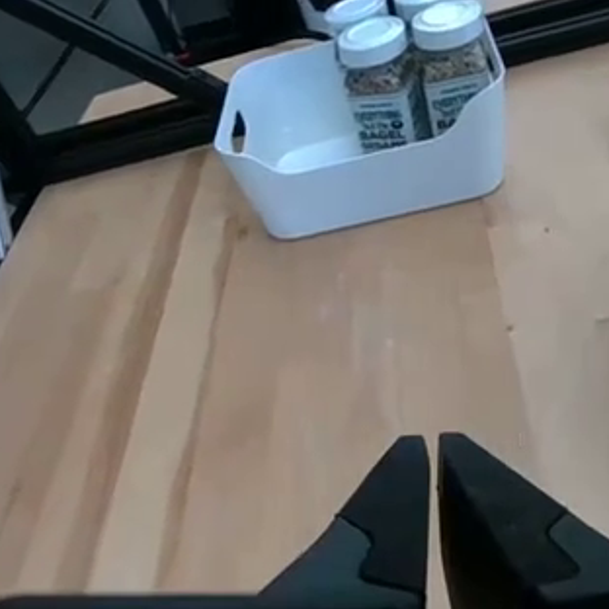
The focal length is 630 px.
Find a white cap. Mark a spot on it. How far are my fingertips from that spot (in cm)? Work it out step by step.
Where the fingertips would meet: pixel (430, 458), depth: about 10.9 cm
White cap: pixel (371, 41), depth: about 40.1 cm
Forward = object depth - fingertip depth = 40.1 - 10.9 = 29.2 cm
Right of the fingertips: about -0.9 cm
Down from the fingertips: about -21.6 cm
Total distance = sqrt(forward^2 + right^2 + down^2) = sqrt(29.2^2 + (-0.9)^2 + (-21.6)^2) = 36.3 cm
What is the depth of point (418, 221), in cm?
44.6
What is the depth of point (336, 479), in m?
0.326
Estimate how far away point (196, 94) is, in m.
0.568
